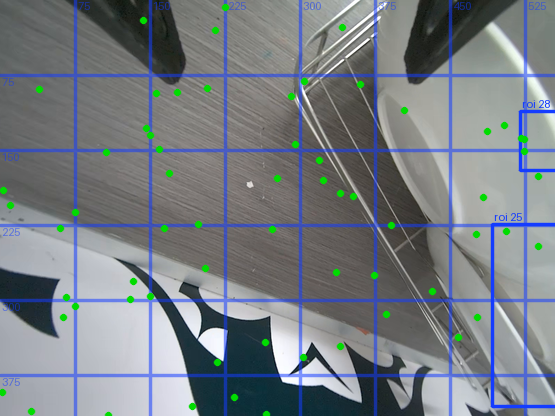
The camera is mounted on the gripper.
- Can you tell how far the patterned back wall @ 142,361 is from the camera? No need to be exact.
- ~201 millimeters
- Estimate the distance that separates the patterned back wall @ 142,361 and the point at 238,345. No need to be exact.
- ~90 millimeters
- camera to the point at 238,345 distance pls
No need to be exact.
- ~256 millimeters
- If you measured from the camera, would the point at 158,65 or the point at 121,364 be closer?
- the point at 158,65
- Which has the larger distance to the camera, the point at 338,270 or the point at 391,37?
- the point at 338,270
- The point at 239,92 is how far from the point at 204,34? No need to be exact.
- ~54 millimeters
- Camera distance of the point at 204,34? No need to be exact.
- ~218 millimeters
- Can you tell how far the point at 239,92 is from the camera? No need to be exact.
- ~233 millimeters
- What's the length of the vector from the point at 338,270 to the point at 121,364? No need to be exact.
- ~230 millimeters
